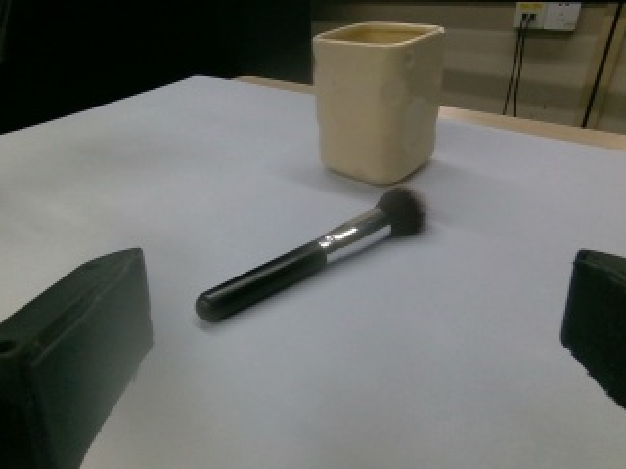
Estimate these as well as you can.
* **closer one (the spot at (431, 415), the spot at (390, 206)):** The spot at (431, 415).
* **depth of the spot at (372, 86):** 293 millimetres.
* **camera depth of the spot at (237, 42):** 1407 millimetres.
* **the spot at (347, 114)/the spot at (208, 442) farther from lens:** The spot at (347, 114).
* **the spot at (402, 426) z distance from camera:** 174 millimetres.
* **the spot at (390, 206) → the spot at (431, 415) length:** 137 millimetres.
